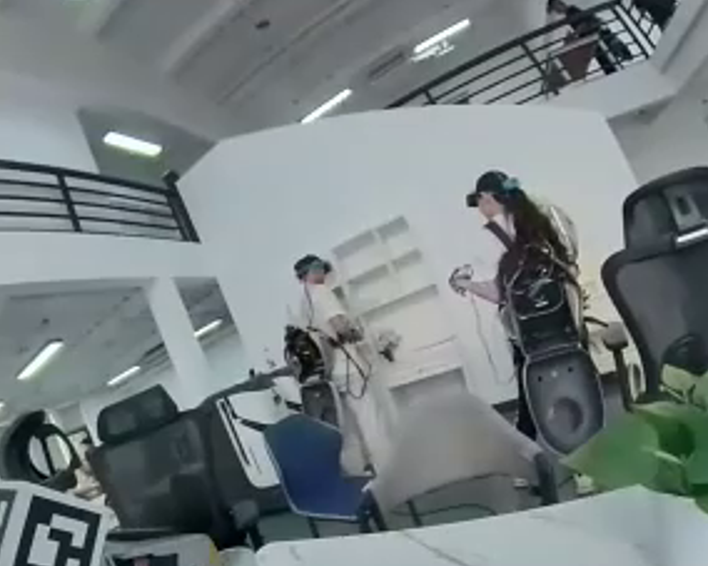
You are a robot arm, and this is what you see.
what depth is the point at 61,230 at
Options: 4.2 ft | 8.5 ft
8.5 ft
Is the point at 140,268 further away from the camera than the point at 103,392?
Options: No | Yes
No
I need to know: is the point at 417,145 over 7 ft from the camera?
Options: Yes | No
Yes
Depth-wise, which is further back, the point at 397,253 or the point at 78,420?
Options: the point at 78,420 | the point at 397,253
the point at 78,420
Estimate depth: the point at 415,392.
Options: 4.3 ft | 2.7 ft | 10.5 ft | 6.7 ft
10.5 ft
